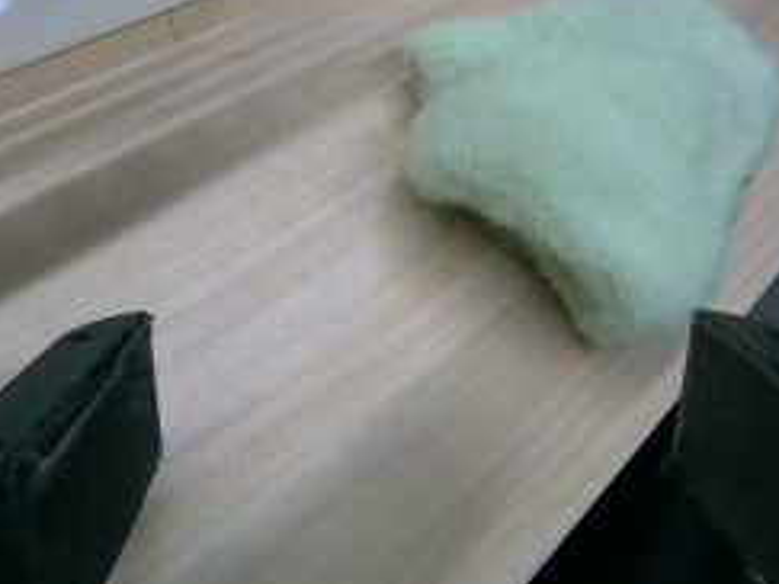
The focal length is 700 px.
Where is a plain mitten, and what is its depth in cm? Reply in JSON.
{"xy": [597, 129], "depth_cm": 13.3}
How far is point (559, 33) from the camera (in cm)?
15.7
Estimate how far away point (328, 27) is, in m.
0.17
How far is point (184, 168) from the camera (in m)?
0.14
